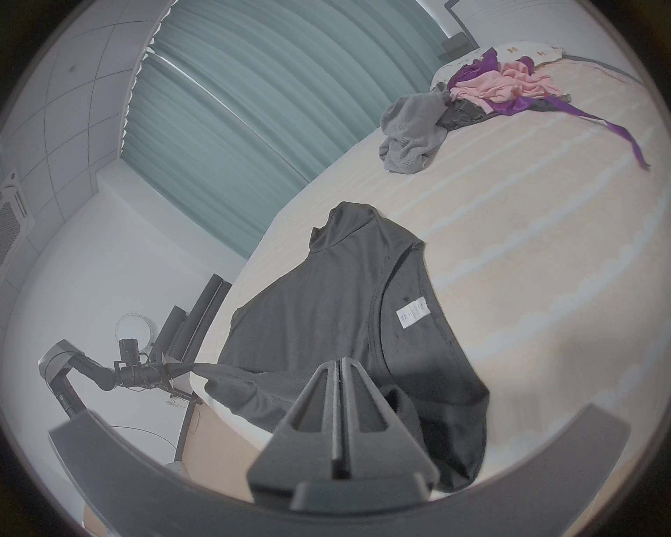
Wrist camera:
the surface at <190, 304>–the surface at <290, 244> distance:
2.15 meters
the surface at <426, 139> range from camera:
0.29 meters
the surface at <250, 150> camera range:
1.44 meters
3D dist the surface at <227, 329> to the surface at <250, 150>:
1.64 meters
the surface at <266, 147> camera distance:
1.41 meters
